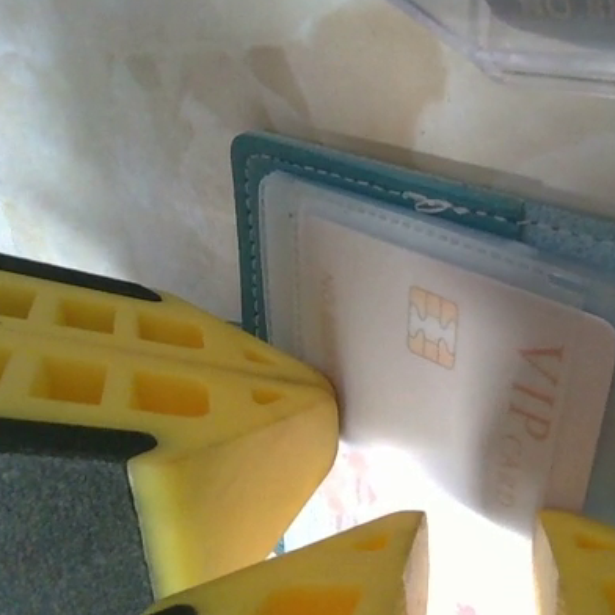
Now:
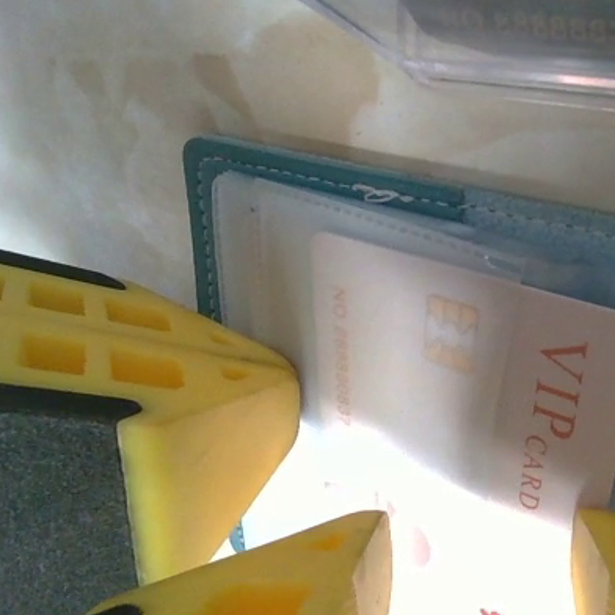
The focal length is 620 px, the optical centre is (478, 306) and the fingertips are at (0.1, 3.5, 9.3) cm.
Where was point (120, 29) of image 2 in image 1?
[177, 20]
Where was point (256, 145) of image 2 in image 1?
[306, 144]
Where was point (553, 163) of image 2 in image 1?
out of view
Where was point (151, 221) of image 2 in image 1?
[206, 222]
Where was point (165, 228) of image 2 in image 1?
[219, 228]
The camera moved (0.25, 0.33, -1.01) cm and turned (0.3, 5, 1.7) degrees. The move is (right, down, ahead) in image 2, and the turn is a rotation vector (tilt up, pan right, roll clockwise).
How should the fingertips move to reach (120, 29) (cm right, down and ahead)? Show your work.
In image 1: (177, 20)
Lens distortion: too large to triangulate
Estimated depth: about 11.5 cm
Right of the camera: about -6.8 cm
Down from the camera: about -5.2 cm
From the fingertips = (right, down, depth) - fingertips = (-6.8, -5.2, 11.5) - (0.1, 3.5, 9.3) = (-6.9, -8.7, 2.2) cm
Between the fingers? no
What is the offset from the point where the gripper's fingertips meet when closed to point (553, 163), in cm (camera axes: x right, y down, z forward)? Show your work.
In image 1: out of view, so can't triangulate
Estimated depth: about 8.7 cm
Right of the camera = (x - centre x) * depth / focal length = (553 - 478) * 8.7 / 620 = 1.1 cm
Down from the camera = (y - centre y) * depth / focal length = (163 - 306) * 8.7 / 620 = -2.0 cm
From the fingertips = (right, down, depth) - fingertips = (1.1, -2.0, 8.7) - (0.1, 3.5, 9.3) = (1.0, -5.5, -0.6) cm
Between the fingers? no
